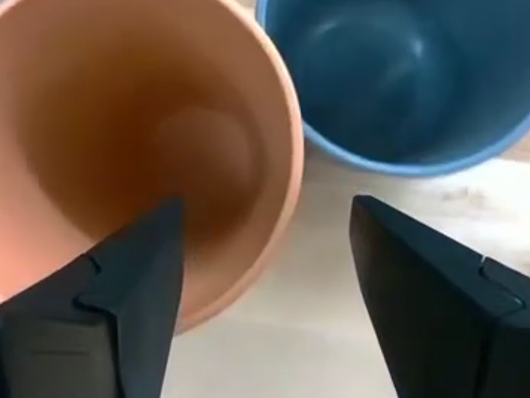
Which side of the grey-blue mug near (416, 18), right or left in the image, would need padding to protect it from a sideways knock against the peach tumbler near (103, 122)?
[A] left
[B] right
[A]
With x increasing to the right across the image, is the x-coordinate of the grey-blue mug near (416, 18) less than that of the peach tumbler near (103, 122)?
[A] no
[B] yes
[A]
